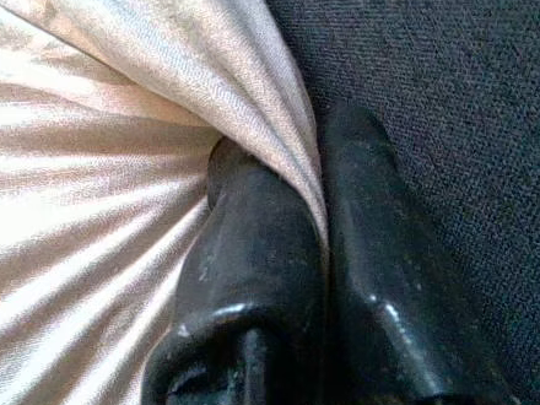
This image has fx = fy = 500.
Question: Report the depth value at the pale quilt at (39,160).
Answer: 9.0 centimetres

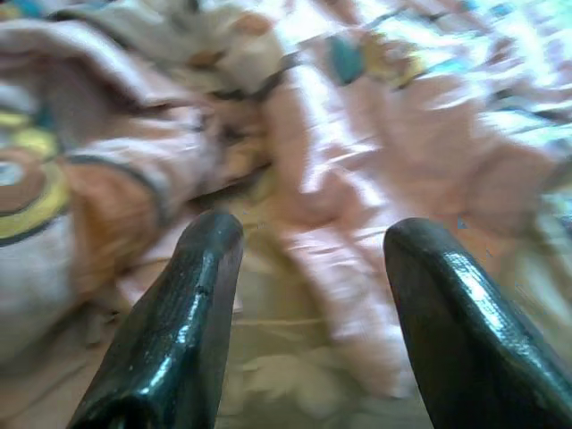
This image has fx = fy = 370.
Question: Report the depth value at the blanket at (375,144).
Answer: 32.4 centimetres

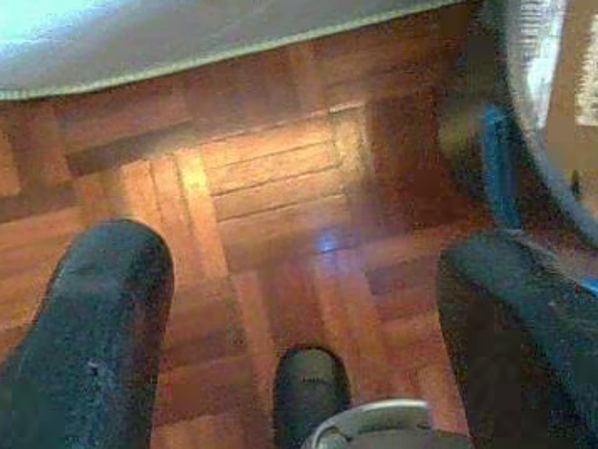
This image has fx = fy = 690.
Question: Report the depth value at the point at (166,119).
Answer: 62.0 centimetres

